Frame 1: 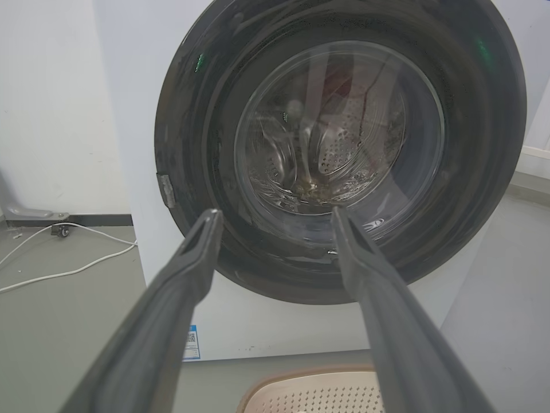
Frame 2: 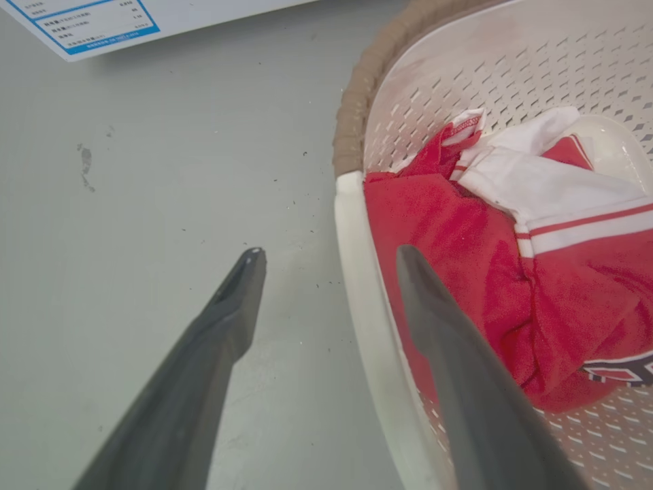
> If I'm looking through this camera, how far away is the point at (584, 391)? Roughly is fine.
~0.21 m
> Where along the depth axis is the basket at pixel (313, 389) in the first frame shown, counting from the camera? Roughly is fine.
~0.50 m
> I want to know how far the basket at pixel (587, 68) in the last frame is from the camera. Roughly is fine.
~0.21 m
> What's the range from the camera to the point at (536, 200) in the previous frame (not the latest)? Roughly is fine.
~1.39 m
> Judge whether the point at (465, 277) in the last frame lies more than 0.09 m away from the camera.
yes
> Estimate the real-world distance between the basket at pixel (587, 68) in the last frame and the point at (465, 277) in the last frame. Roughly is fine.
~0.17 m
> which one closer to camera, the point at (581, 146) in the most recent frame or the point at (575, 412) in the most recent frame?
the point at (575, 412) in the most recent frame
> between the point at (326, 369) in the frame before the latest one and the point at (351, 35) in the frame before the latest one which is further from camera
the point at (326, 369) in the frame before the latest one
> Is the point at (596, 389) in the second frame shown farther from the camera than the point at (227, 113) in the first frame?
no
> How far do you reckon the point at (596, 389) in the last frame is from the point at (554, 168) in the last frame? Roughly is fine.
~0.15 m
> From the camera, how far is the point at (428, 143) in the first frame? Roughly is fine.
~0.42 m
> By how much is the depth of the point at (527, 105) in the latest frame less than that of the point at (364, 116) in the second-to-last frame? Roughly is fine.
0.20 m
